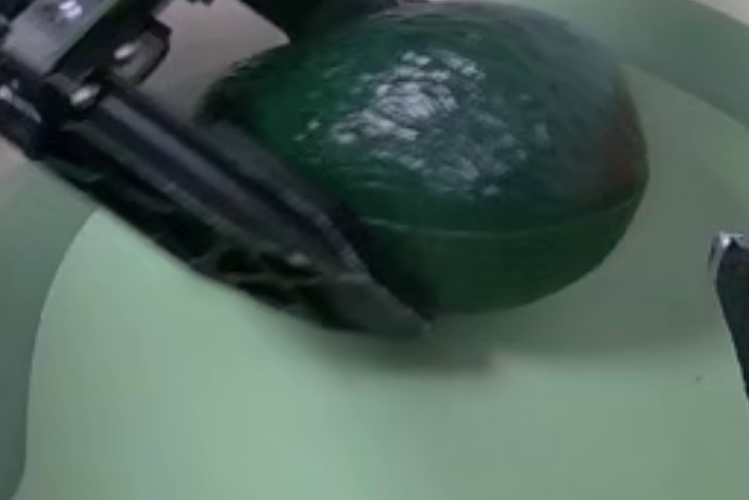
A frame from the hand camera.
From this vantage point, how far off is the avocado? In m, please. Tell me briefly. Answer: Depth: 0.195 metres.
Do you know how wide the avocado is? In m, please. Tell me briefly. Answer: 0.062 metres
